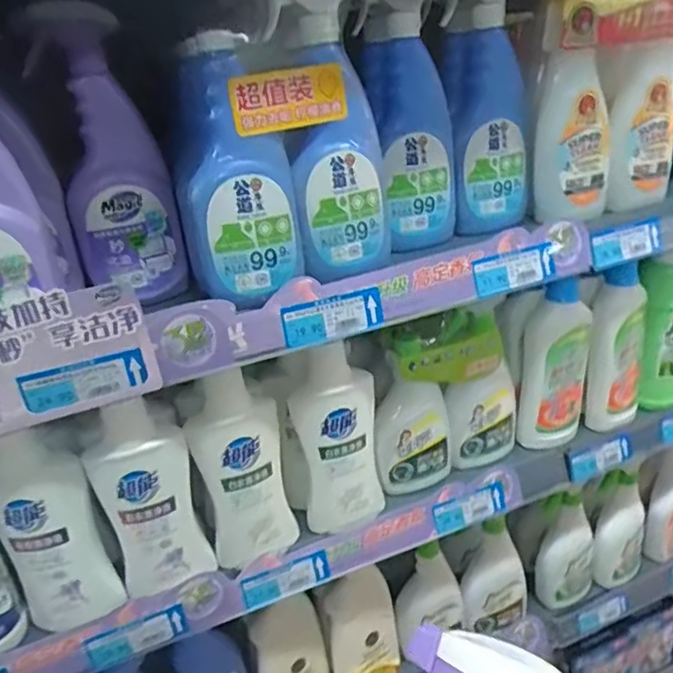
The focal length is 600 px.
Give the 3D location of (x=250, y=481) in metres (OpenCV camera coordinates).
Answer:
(-0.091, 0.152, 0.625)

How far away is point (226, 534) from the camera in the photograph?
0.650 meters

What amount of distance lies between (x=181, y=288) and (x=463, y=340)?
1.085 ft

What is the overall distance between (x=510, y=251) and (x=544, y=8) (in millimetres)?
266

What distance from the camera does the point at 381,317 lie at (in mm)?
583

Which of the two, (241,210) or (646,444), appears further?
(646,444)

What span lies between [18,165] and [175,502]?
1.120 ft

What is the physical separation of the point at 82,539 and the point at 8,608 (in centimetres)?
10.6

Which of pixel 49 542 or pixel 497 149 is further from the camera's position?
pixel 497 149

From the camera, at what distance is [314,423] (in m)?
0.637

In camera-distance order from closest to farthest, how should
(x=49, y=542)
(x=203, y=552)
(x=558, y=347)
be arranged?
(x=49, y=542) → (x=203, y=552) → (x=558, y=347)

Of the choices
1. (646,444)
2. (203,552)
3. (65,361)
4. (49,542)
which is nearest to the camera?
(65,361)

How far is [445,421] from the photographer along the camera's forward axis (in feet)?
2.419

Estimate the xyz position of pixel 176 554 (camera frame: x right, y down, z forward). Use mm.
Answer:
(-168, 229, 626)

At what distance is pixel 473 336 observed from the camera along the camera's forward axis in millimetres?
714

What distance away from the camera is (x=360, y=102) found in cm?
56.0

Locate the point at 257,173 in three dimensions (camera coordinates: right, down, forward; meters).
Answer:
(-0.069, -0.142, 0.520)

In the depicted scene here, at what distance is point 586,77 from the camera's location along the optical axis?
0.631 metres

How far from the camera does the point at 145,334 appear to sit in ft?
1.669

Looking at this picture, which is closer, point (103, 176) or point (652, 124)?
point (103, 176)

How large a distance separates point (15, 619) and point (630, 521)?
0.865 meters

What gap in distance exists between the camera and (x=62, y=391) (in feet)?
1.643

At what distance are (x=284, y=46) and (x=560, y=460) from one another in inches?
23.80
